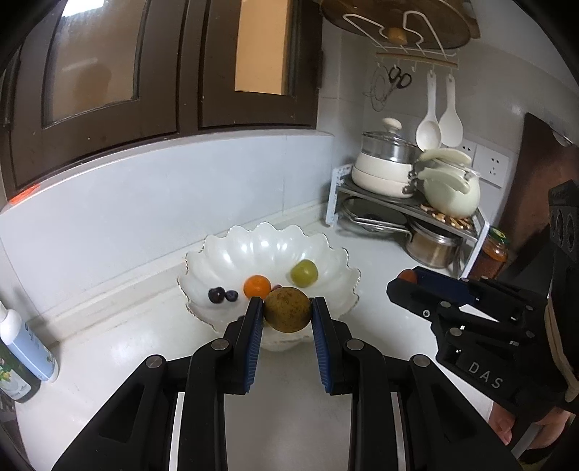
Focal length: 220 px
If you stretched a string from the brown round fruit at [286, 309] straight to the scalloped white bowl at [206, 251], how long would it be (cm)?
31.2
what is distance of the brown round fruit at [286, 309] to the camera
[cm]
11.1
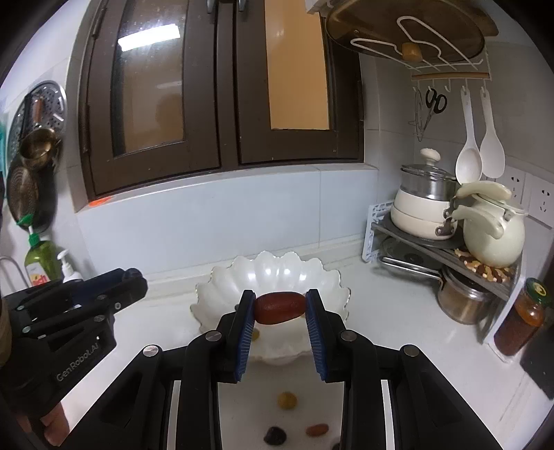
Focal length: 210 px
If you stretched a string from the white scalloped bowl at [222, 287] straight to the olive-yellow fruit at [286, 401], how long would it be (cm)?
26.9
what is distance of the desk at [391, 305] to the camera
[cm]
40.4
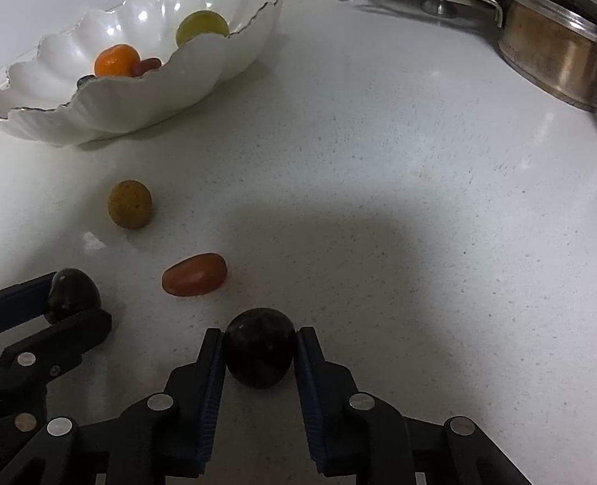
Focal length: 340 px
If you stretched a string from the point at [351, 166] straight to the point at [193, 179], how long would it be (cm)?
9.2
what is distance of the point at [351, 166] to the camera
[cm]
19.1
